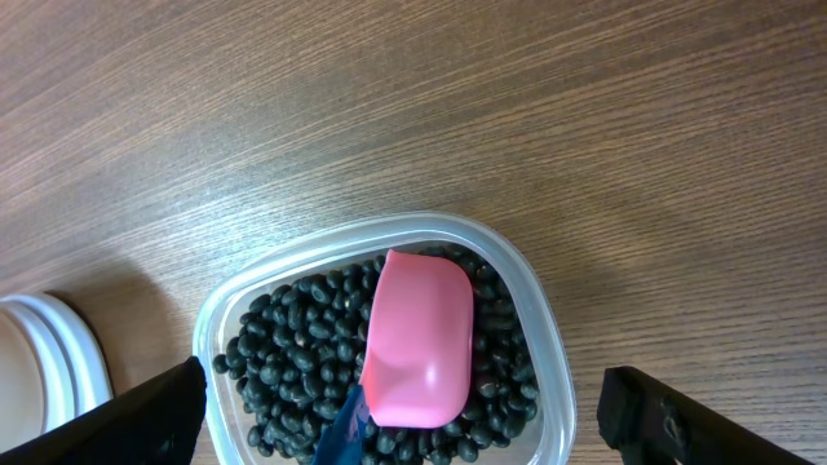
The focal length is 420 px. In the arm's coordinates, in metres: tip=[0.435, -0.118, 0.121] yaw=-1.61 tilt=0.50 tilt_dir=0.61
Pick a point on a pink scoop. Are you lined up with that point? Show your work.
Pink scoop: pixel (416, 337)
Going straight down, the gripper lands at: (471, 311)
Offset right in the picture: about -0.018 m
Offset up in the picture: about -0.007 m
Picture right, in the arm's axes = (cos(yaw), sin(yaw)) = (cos(-1.61), sin(-1.61)) = (-0.039, -0.999)
Picture up, in the arm's axes = (-sin(yaw), cos(yaw)) = (0.999, -0.039)
Move = offset right * picture right + offset up * picture up = -0.018 * (-0.039, -0.999) + (-0.007) * (0.999, -0.039) = (-0.006, 0.018) m
Target = tip + move = (0.435, -0.118) + (-0.006, 0.018) = (0.429, -0.100) m
Distance to move = sqrt((-0.006)^2 + 0.018^2) = 0.019 m
Lined up (within 0.02 m)? 0.019 < 0.02, so yes
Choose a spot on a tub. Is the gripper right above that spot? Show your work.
Tub: pixel (553, 355)
Going straight down, the gripper lands at: (471, 311)
Offset right in the picture: about 0.031 m
Offset up in the picture: about -0.010 m
Picture right, in the arm's axes = (cos(yaw), sin(yaw)) = (cos(-1.61), sin(-1.61)) = (-0.039, -0.999)
Picture up, in the arm's axes = (-sin(yaw), cos(yaw)) = (0.999, -0.039)
Move = offset right * picture right + offset up * picture up = 0.031 * (-0.039, -0.999) + (-0.010) * (0.999, -0.039) = (-0.011, -0.031) m
Target = tip + move = (0.435, -0.118) + (-0.011, -0.031) = (0.424, -0.149) m
Distance to move = sqrt((-0.011)^2 + (-0.031)^2) = 0.033 m
Lined up (within 0.02 m)? 0.033 >= 0.02, so no
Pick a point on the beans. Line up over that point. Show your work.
Beans: pixel (278, 346)
Going straight down, the gripper lands at: (471, 311)
Offset right in the picture: about -0.091 m
Offset up in the picture: about -0.024 m
Picture right, in the arm's axes = (cos(yaw), sin(yaw)) = (cos(-1.61), sin(-1.61)) = (-0.039, -0.999)
Picture up, in the arm's axes = (-sin(yaw), cos(yaw)) = (0.999, -0.039)
Move = offset right * picture right + offset up * picture up = -0.091 * (-0.039, -0.999) + (-0.024) * (0.999, -0.039) = (-0.020, 0.092) m
Target = tip + move = (0.435, -0.118) + (-0.020, 0.092) = (0.415, -0.026) m
Distance to move = sqrt((-0.020)^2 + 0.092^2) = 0.094 m
Already lined up (within 0.02 m)? 0.094 >= 0.02, so no
